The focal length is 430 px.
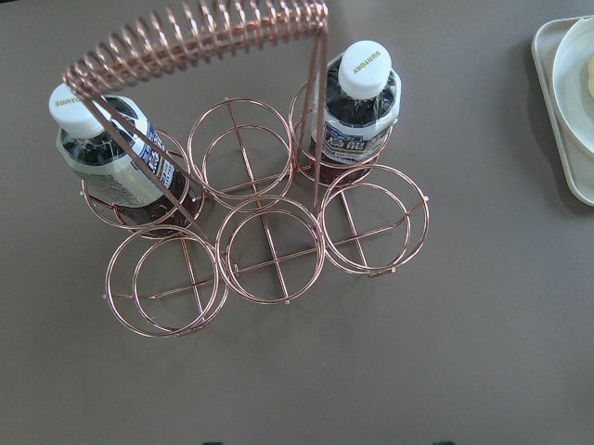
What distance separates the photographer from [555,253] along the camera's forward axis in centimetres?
45.6

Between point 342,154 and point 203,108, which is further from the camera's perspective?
point 203,108

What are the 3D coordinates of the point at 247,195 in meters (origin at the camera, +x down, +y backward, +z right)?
(-0.032, -0.465, -0.054)

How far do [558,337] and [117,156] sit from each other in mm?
446

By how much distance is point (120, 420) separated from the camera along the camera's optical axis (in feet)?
1.391

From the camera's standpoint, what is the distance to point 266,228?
1.494 feet

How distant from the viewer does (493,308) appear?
1.462ft

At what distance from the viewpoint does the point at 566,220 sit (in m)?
0.462

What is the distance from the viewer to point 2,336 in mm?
437

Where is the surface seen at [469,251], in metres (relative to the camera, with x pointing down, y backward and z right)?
(0.028, -0.456, 0.181)

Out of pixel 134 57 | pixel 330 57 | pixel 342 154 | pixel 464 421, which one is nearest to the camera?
pixel 134 57

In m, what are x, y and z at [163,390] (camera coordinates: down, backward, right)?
(0.165, -0.429, -0.133)

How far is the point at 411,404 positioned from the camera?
428mm

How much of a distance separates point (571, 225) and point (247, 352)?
1.207 ft

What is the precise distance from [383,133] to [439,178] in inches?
6.78

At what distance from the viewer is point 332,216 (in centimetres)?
46.1

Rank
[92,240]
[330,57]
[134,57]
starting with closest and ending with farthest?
[134,57]
[92,240]
[330,57]

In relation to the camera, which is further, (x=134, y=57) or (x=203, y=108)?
(x=203, y=108)

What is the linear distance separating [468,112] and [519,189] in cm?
10.2

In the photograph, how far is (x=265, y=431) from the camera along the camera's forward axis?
423 mm

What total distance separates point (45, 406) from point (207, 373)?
0.162 m

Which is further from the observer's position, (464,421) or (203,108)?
(203,108)

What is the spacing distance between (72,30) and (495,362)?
590 millimetres
